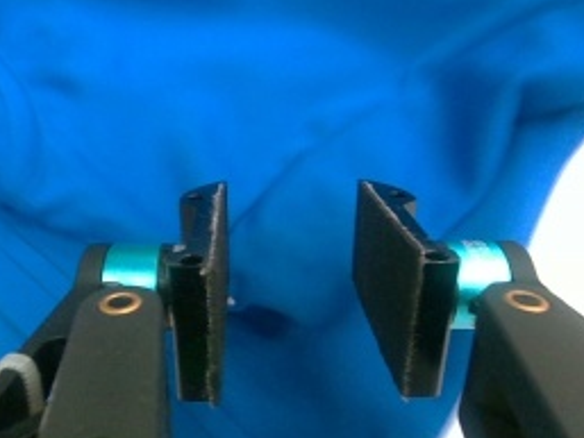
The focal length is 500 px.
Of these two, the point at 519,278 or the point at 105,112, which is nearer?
the point at 519,278

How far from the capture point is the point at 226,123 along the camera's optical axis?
18.4 centimetres

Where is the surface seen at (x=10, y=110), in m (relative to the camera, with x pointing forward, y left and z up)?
(0.183, 0.110, 0.043)

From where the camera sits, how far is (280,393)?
0.167m

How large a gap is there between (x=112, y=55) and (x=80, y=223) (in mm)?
70

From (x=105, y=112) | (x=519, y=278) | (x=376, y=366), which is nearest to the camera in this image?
(x=519, y=278)

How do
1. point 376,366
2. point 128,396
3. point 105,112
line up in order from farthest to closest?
point 105,112
point 376,366
point 128,396

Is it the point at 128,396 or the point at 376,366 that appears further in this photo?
the point at 376,366

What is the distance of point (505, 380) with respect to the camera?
0.220 feet

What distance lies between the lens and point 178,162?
0.179 meters

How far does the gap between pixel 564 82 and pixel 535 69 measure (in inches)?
0.45

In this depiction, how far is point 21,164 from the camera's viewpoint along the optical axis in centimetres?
17.6

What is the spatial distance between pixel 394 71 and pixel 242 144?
62 millimetres

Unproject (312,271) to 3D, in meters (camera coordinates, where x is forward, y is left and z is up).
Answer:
(0.169, -0.006, -0.018)

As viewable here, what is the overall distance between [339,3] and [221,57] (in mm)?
48

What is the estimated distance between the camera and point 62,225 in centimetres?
17.2

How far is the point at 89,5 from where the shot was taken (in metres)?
0.196

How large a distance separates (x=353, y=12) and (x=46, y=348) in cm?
16.4

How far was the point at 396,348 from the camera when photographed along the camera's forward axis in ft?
0.305

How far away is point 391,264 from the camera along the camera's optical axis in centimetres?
9.4

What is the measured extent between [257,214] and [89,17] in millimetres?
110

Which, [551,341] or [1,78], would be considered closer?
[551,341]

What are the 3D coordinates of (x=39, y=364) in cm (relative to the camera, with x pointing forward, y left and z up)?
(6.6, 3.6, -2.1)
